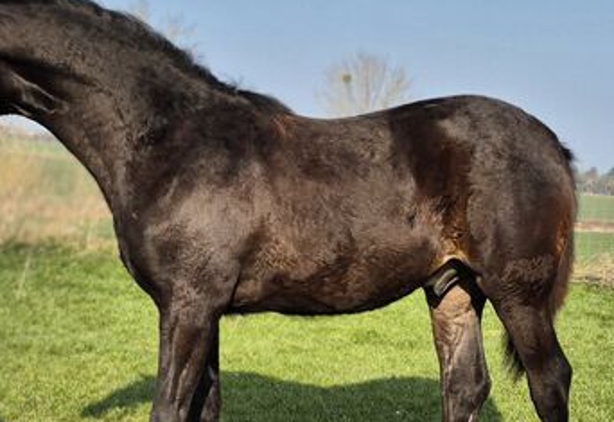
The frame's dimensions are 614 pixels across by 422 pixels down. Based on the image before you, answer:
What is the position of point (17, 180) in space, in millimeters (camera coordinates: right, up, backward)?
(-6266, 646, -17084)

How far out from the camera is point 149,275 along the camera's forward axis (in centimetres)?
347

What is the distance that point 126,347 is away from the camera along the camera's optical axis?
8.83m

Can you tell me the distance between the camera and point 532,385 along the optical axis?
3.77 m

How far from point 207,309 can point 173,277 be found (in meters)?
0.21

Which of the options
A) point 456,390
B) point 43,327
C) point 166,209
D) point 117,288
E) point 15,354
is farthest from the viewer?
point 117,288

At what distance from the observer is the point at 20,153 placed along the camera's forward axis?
676 inches

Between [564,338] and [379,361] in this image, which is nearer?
[379,361]

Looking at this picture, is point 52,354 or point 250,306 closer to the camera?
point 250,306

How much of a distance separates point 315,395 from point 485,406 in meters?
1.49

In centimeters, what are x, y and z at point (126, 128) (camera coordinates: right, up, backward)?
(-81, 37, -357)

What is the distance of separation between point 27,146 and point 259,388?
12.3m

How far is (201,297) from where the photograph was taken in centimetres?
341

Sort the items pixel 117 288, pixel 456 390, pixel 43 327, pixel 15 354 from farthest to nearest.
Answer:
pixel 117 288 → pixel 43 327 → pixel 15 354 → pixel 456 390

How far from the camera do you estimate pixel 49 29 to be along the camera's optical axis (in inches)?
139

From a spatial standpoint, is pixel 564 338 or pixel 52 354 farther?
pixel 564 338

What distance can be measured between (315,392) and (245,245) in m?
3.89

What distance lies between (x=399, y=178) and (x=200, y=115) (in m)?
0.98

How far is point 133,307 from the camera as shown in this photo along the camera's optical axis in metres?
11.4

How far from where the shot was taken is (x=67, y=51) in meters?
3.55

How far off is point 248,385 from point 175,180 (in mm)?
4158

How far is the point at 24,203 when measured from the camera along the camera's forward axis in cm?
1743

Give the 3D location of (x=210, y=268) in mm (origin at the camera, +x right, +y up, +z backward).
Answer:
(-419, -253, -3412)
